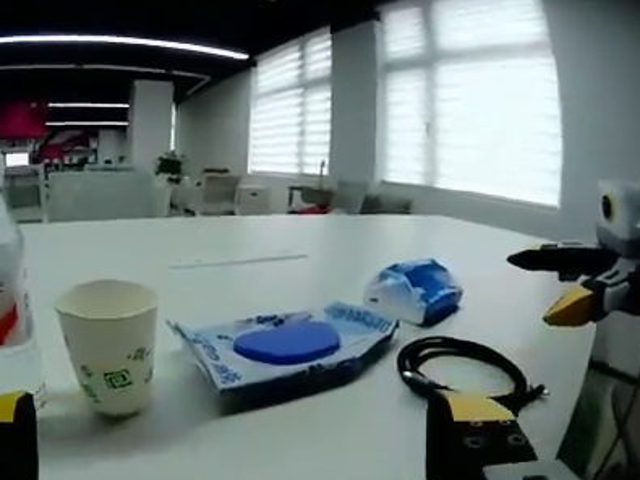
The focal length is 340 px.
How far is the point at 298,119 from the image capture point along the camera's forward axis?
4.027 meters

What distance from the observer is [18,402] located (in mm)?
65

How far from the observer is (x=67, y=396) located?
0.608ft

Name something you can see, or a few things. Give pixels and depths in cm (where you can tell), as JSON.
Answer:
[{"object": "paper cup", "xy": [109, 346], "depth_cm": 16.5}, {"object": "blue snack bag", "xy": [417, 289], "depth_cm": 45.9}, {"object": "coiled black cable", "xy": [465, 365]}]

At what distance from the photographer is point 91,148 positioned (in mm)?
4632

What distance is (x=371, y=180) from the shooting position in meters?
3.174

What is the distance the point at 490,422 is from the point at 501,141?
2.587m

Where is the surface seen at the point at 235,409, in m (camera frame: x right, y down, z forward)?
(-0.056, 0.125, 0.225)

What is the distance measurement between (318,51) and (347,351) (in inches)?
160.14

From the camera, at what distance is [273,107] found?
14.522 ft

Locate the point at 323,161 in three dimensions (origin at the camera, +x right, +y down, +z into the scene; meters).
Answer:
(0.053, -0.862, 3.753)

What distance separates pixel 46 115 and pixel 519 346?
3639 mm

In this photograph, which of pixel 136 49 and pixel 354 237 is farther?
pixel 136 49

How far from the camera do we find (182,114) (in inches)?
254.50

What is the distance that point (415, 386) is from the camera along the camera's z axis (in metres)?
0.262

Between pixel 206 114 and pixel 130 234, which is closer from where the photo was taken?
pixel 130 234

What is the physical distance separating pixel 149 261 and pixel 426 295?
47.1cm

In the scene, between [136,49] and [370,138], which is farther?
[136,49]
